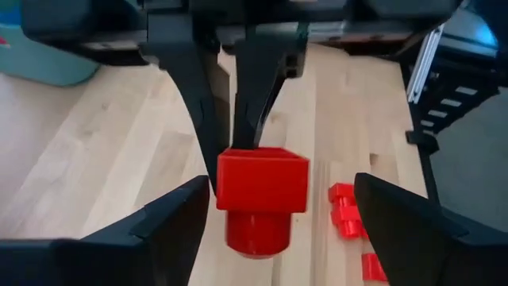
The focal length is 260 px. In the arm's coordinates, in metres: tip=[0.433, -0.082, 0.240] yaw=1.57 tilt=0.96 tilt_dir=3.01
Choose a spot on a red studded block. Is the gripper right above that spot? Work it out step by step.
Red studded block: at (262, 186)
Where the gripper would land: (279, 190)
Error right in the image ≈ -0.011 m
Error up in the image ≈ -0.007 m
Image right, in the arm's axes = (cos(yaw), sin(yaw)) = (cos(1.57), sin(1.57)) = (0.001, 1.000)
Image up, in the arm's axes = (-sin(yaw), cos(yaw)) = (-1.000, 0.001)
Move = error right × image right + error up × image up = -0.011 × (0.001, 1.000) + (-0.007) × (-1.000, 0.001) = (0.007, -0.011) m
Goal = tip + move = (0.433, -0.082) + (0.007, -0.011) = (0.440, -0.093) m
Length of the move = √(0.007² + (-0.011)²) = 0.013 m
Lined up (within 0.02 m)? 0.013 < 0.02, so yes
